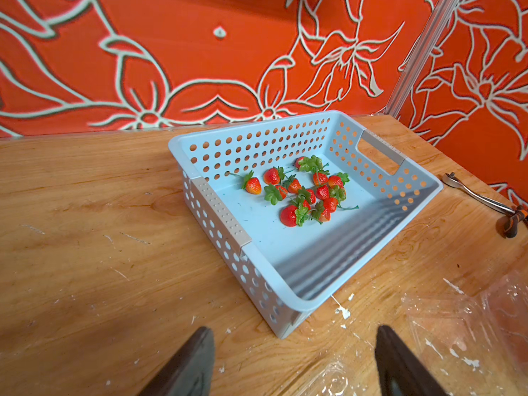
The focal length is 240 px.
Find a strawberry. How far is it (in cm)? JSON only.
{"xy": [294, 214], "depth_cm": 31.5}
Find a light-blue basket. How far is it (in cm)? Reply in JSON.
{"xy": [289, 265], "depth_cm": 27.6}
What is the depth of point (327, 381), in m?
0.208
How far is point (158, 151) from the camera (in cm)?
35.3
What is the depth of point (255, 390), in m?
0.191
